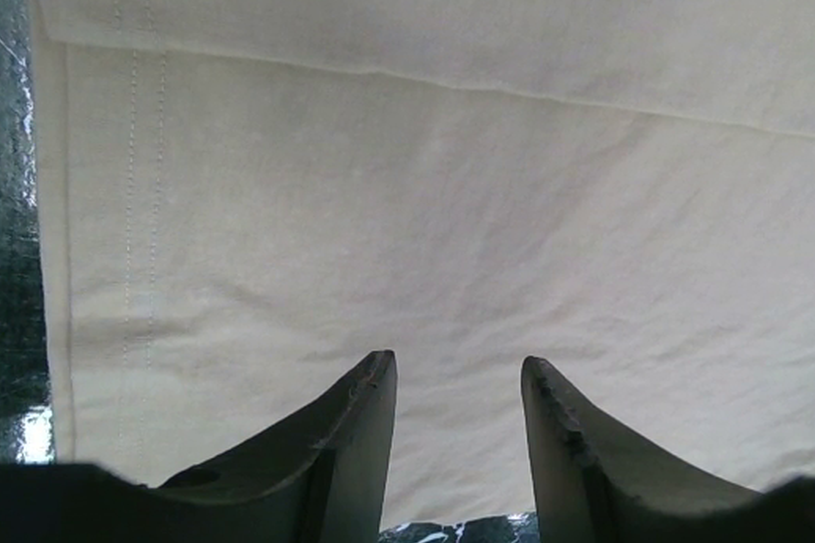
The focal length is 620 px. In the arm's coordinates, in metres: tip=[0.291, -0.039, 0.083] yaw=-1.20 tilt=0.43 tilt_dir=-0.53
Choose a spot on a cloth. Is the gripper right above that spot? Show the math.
Cloth: pixel (641, 147)
Spot straight below the gripper: (388, 226)
Error right in the image ≈ 0.093 m
Error up in the image ≈ 0.018 m
Image right, in the arm's axes = (cos(yaw), sin(yaw)) = (cos(-1.20), sin(-1.20)) = (0.362, -0.932)
Image up, in the arm's axes = (-sin(yaw), cos(yaw)) = (0.932, 0.362)
Move = error right * image right + error up * image up = 0.093 * (0.362, -0.932) + 0.018 * (0.932, 0.362) = (0.050, -0.080) m
Goal = tip + move = (0.291, -0.039) + (0.050, -0.080) = (0.341, -0.119) m
Distance to move = sqrt(0.050^2 + (-0.080)^2) = 0.094 m
Lined up (within 0.02 m)? 0.094 >= 0.02, so no
